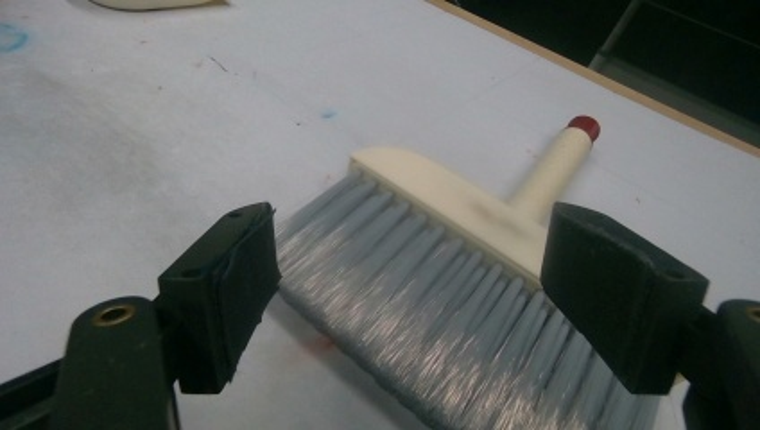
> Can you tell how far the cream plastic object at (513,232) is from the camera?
17 centimeters
